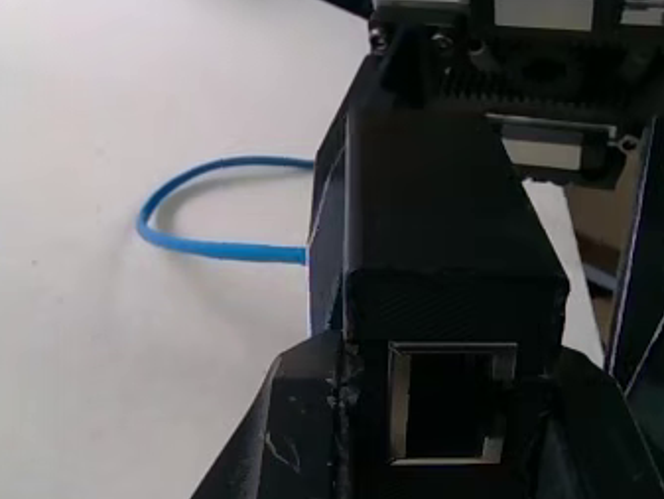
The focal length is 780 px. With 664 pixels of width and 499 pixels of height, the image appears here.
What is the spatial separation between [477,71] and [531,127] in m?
0.015

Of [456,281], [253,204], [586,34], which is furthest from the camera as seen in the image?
[253,204]

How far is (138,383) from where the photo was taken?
0.277 meters

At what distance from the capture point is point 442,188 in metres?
0.093

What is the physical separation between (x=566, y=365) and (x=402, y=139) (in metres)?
0.041

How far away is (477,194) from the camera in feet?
0.302

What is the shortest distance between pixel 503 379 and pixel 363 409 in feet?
0.046

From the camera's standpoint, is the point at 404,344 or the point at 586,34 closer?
the point at 404,344

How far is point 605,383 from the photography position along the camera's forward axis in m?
0.078

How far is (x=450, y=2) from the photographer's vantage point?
0.460ft

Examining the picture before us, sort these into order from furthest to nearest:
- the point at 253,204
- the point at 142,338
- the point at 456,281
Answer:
the point at 253,204
the point at 142,338
the point at 456,281

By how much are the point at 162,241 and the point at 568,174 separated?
0.720ft

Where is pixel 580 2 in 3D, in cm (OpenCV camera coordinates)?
(4.1, -4.1, 13.0)

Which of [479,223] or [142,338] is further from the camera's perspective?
[142,338]

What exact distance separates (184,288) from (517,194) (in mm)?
248

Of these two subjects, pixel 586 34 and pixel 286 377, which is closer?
pixel 286 377

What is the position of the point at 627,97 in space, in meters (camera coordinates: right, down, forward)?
(0.054, -0.028, 0.143)

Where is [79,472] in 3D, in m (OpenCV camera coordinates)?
(-0.078, 0.069, 0.240)

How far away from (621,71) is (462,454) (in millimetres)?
91

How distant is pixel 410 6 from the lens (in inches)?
5.64

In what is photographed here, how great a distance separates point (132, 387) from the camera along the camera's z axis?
10.78 inches

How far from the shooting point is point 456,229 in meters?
0.082

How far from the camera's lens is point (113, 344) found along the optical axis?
28.7 centimetres
